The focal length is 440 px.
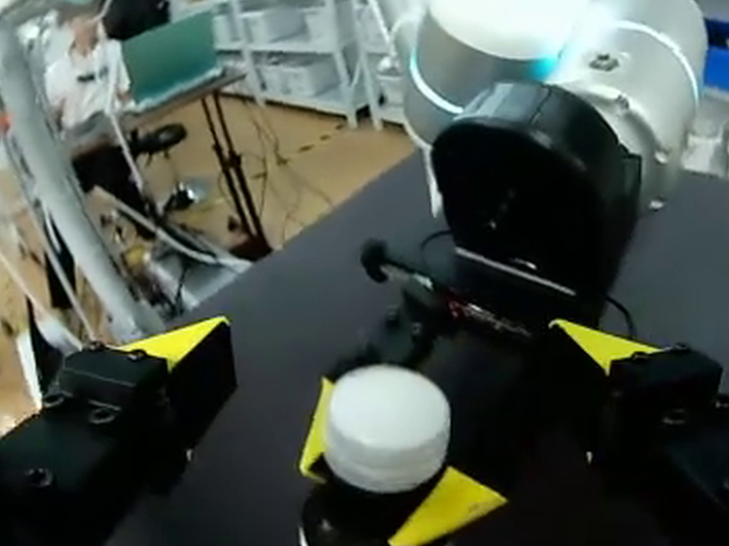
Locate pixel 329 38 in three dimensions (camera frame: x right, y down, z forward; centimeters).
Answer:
(-22.2, -136.8, 233.4)

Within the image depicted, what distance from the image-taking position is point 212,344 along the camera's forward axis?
106mm

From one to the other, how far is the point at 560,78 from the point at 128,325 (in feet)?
4.371

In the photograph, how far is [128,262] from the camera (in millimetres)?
1359

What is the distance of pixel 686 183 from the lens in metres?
0.461

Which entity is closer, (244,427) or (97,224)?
(244,427)

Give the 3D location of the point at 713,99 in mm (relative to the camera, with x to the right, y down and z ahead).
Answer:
(1434, -626, 1285)

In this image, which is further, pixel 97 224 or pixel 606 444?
pixel 97 224

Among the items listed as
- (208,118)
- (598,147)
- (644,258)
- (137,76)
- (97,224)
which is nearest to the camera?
(598,147)

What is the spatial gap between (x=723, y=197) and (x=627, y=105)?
41.7cm

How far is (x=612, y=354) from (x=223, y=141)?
5.518 ft

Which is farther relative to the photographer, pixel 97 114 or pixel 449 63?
pixel 97 114

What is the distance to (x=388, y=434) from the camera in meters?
0.124

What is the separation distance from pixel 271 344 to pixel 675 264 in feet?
1.361

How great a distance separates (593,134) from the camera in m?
0.117

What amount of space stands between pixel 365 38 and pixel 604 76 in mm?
2294

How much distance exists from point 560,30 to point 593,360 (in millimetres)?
240

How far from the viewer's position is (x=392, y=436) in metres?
0.124

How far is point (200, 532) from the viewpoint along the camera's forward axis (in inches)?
11.03

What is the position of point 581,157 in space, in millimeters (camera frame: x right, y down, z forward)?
(63, -31, 113)

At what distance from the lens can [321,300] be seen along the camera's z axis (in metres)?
0.462

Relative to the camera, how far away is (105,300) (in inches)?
45.54

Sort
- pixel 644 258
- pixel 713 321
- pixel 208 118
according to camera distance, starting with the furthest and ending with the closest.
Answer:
pixel 208 118
pixel 644 258
pixel 713 321
